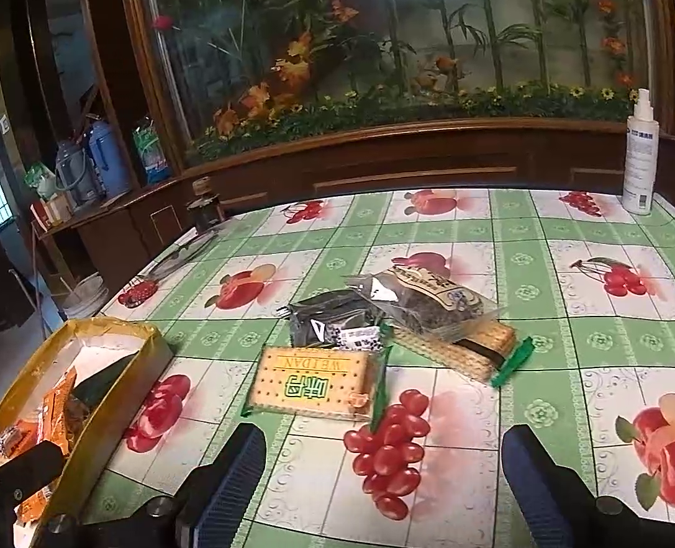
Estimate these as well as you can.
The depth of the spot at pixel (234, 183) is 137 centimeters.
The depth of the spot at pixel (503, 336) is 25 centimeters.
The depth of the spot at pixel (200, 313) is 42 centimeters.
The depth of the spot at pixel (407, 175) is 121 centimeters.
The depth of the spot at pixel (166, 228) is 147 centimeters.
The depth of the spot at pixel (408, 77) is 112 centimeters.
